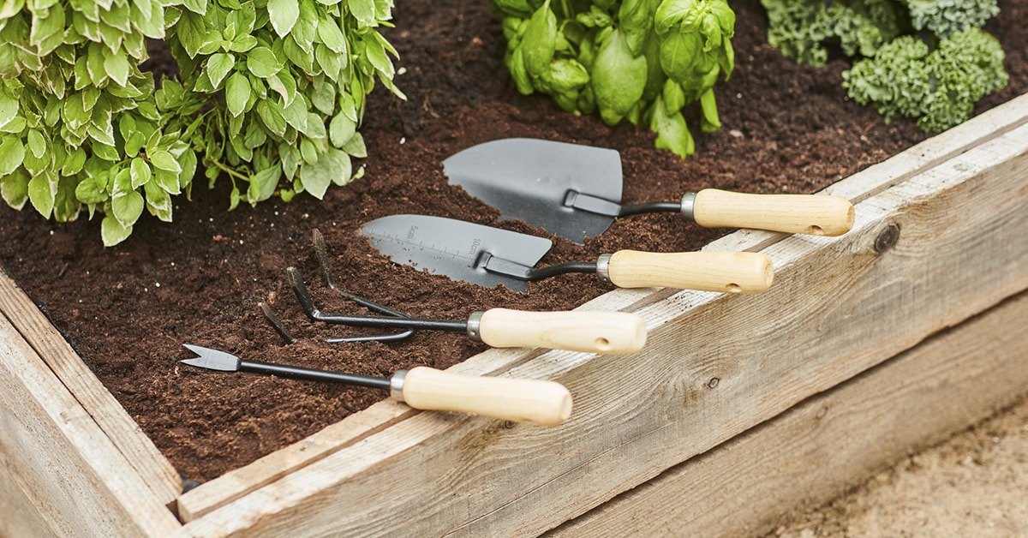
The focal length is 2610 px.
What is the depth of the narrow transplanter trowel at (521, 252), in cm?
191.2
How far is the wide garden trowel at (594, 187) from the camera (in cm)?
201.4
